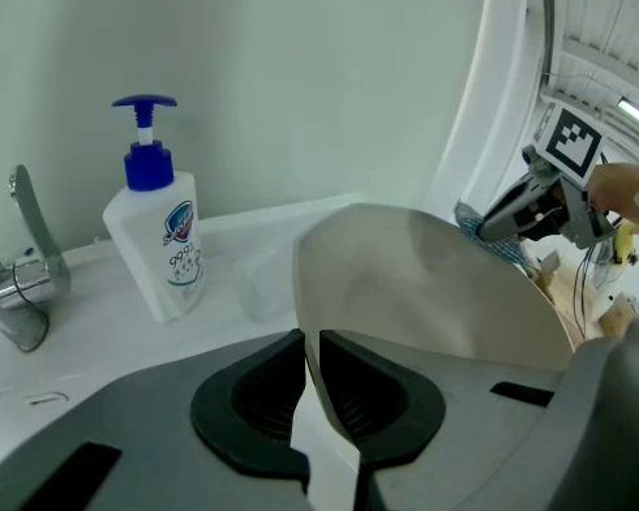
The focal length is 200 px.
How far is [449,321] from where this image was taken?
22.6 centimetres

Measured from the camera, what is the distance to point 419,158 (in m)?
0.64

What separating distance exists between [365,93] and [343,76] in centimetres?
7.5

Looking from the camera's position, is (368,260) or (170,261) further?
(368,260)

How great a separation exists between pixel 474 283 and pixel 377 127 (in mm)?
413

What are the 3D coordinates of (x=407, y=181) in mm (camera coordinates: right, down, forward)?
(334, -271, 681)

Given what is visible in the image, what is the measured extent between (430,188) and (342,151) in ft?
2.30

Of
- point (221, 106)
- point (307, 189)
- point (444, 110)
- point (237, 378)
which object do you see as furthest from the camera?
point (444, 110)

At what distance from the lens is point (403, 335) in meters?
0.21

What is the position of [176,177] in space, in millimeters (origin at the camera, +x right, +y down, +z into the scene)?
(-100, -53, 112)

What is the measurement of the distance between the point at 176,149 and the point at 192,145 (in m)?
0.02

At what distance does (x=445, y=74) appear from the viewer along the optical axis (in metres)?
0.44

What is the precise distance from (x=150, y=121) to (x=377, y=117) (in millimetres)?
486

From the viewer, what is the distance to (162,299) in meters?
0.13

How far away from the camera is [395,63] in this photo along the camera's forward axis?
1.083ft

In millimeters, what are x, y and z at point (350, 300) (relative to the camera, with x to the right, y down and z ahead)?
(33, 49, 214)

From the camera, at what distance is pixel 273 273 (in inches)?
9.54

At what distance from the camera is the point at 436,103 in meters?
0.51

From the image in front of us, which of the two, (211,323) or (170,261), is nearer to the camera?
(170,261)

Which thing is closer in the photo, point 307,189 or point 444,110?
point 307,189

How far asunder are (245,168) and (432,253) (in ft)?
1.08

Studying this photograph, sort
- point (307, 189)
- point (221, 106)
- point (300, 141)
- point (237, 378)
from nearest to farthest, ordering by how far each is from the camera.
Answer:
1. point (237, 378)
2. point (221, 106)
3. point (300, 141)
4. point (307, 189)

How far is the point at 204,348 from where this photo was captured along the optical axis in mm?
152
